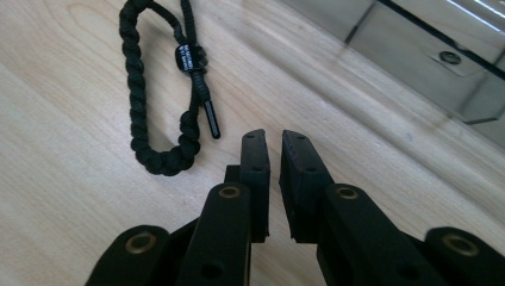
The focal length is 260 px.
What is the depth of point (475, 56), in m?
0.12
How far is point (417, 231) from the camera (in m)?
0.11
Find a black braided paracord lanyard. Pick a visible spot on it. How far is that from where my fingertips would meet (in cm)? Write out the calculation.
Where the fingertips would meet: pixel (272, 157), depth ≈ 11.2 cm
Black braided paracord lanyard: pixel (166, 163), depth ≈ 10.8 cm
Forward = object depth - fingertip depth = 10.8 - 11.2 = -0.4 cm
Right of the fingertips ≈ -4.5 cm
Down from the fingertips ≈ 0.2 cm
Straight-line distance = sqrt(forward^2 + right^2 + down^2) = sqrt((-0.4)^2 + (-4.5)^2 + 0.2^2) = 4.5 cm
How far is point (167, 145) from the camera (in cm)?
12.7
